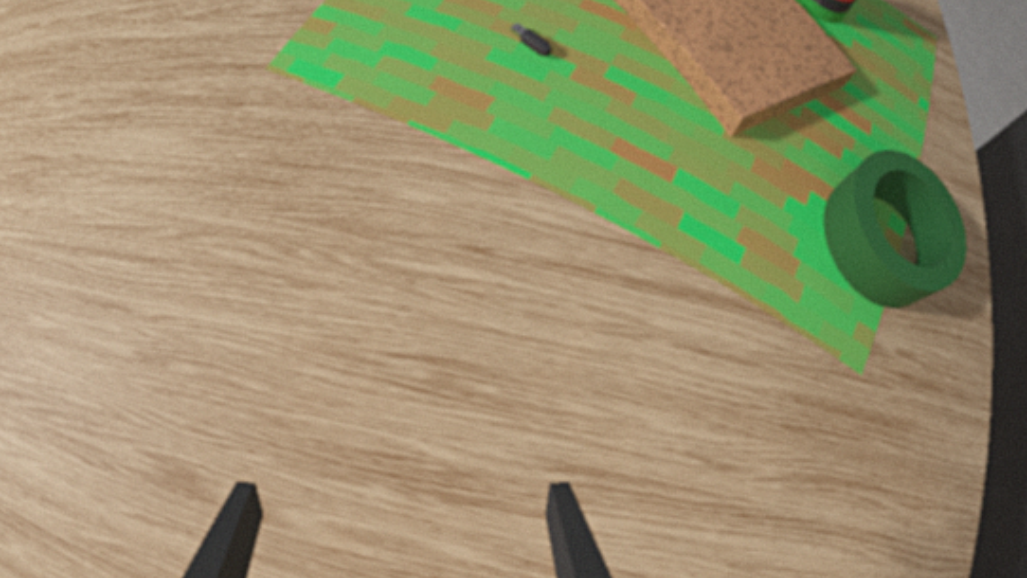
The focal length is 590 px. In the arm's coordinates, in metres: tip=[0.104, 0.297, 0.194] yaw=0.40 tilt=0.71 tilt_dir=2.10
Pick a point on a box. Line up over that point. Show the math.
Box: at (730, 33)
Where the gripper would land if lowered vertically: (461, 483)
Gap right in the image ≈ 0.220 m
Gap up in the image ≈ 0.333 m
Image right, in the arm's axes = (cos(yaw), sin(yaw)) = (cos(0.40), sin(0.40)) = (0.921, 0.389)
Image up, in the arm's axes = (-sin(yaw), cos(yaw)) = (-0.389, 0.921)
Move = gap right * image right + gap up * image up = 0.220 * (0.921, 0.389) + 0.333 * (-0.389, 0.921) = (0.073, 0.392) m
Target = tip + move = (0.104, 0.297) + (0.073, 0.392) = (0.177, 0.689) m
Length of the move = sqrt(0.073^2 + 0.392^2) = 0.399 m
Lined up to begin with (within 0.02 m)? 0.399 >= 0.02, so no
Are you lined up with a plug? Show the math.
Plug: at (531, 40)
Where the gripper would land if lowered vertically: (461, 483)
Gap right in the image ≈ 0.060 m
Gap up in the image ≈ 0.327 m
Image right, in the arm's axes = (cos(yaw), sin(yaw)) = (cos(0.40), sin(0.40)) = (0.921, 0.389)
Image up, in the arm's axes = (-sin(yaw), cos(yaw)) = (-0.389, 0.921)
Move = gap right * image right + gap up * image up = 0.060 * (0.921, 0.389) + 0.327 * (-0.389, 0.921) = (-0.072, 0.325) m
Target = tip + move = (0.104, 0.297) + (-0.072, 0.325) = (0.032, 0.622) m
Length of the move = sqrt((-0.072)^2 + 0.325^2) = 0.333 m
Lined up (within 0.02 m)? 0.333 >= 0.02, so no
